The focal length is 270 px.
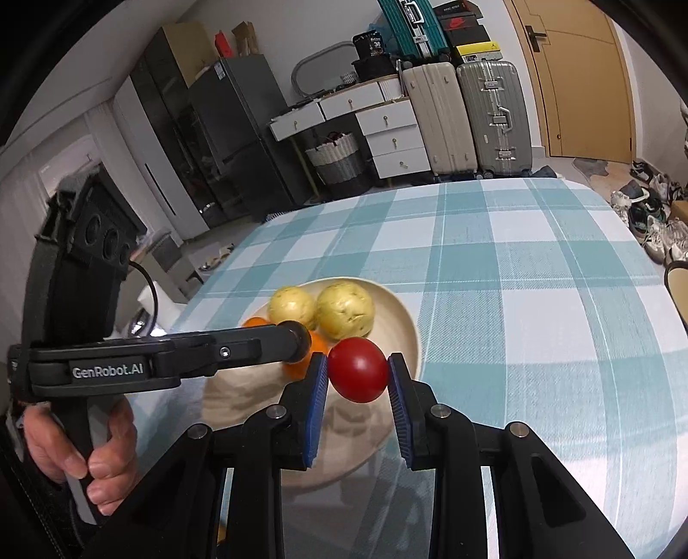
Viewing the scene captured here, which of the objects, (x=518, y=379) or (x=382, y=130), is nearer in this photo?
(x=518, y=379)

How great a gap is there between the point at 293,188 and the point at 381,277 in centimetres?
195.2

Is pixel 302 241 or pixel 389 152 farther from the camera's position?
pixel 389 152

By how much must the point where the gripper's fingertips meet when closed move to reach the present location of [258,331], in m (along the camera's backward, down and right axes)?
(-0.007, -0.018, -0.055)

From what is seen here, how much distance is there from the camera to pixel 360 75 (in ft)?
3.936

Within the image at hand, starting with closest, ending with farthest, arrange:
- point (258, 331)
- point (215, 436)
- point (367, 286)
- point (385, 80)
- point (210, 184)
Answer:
point (215, 436)
point (258, 331)
point (367, 286)
point (385, 80)
point (210, 184)

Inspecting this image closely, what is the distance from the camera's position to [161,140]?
185.7cm

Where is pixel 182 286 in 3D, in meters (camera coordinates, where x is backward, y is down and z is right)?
(-1.481, -0.074, -1.155)

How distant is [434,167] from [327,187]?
80.6cm

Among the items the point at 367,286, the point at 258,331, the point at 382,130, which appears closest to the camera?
the point at 258,331

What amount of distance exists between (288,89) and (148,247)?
1719 mm

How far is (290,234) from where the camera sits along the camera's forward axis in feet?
1.530

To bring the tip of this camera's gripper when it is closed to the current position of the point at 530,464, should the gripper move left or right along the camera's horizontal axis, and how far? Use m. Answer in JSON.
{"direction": "right", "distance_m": 0.046}

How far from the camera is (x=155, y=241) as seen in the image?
1317mm

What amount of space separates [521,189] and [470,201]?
0.092 metres

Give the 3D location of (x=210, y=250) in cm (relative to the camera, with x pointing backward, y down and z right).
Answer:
(-229.5, -46.1, -143.9)

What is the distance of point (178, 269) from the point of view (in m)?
1.457

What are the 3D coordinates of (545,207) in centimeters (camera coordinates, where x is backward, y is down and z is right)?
(-27.3, -12.1, 25.4)

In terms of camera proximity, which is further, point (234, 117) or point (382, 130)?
point (234, 117)

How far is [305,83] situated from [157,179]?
7.042 ft

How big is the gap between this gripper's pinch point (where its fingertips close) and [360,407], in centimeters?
6.2

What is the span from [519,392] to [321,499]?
148 millimetres

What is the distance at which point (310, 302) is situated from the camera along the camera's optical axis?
233mm

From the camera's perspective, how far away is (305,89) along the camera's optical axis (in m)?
1.602

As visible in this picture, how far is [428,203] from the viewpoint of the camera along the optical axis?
1.232 feet

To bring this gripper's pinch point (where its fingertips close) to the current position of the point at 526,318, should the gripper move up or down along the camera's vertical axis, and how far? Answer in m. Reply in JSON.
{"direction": "up", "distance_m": 0.020}

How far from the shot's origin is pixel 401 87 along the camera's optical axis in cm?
118.0
